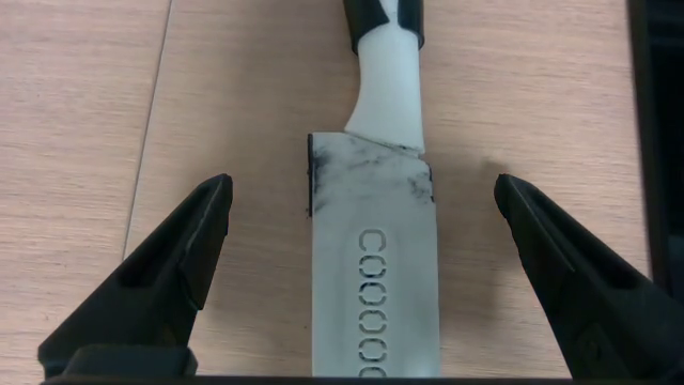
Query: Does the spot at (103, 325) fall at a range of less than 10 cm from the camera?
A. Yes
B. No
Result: A
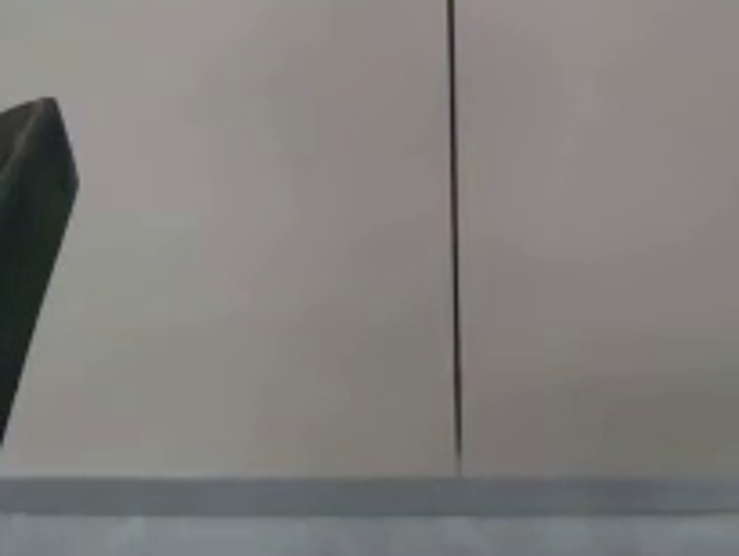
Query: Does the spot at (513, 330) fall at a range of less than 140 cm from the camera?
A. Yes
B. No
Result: A
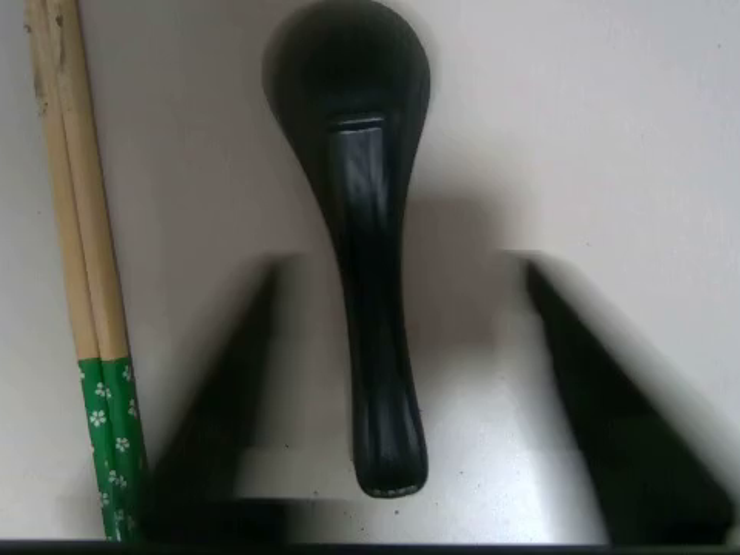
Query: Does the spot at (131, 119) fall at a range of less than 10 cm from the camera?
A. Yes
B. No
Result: B
